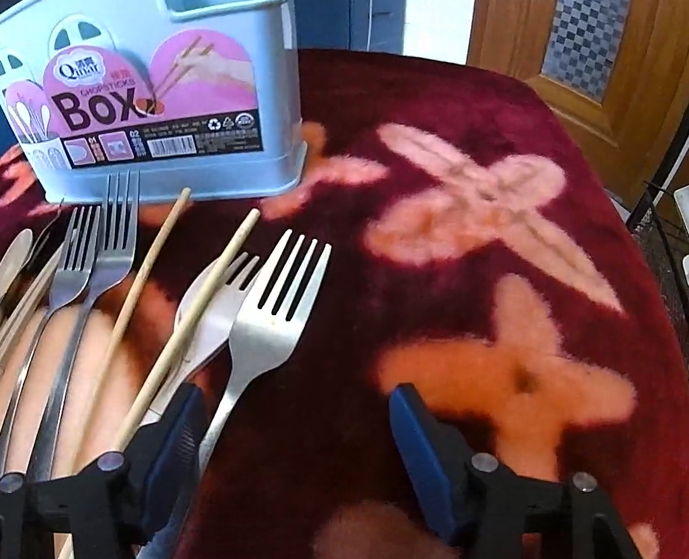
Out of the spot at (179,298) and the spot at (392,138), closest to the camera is the spot at (179,298).
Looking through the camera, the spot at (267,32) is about 129 millimeters away.
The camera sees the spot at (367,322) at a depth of 137 millimeters.
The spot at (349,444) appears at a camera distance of 108 millimeters.
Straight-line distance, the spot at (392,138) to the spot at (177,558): 251 millimeters.
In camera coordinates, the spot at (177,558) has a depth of 80 millimeters.
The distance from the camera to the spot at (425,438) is 86 millimeters.
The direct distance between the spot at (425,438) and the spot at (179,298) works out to 109 millimeters.
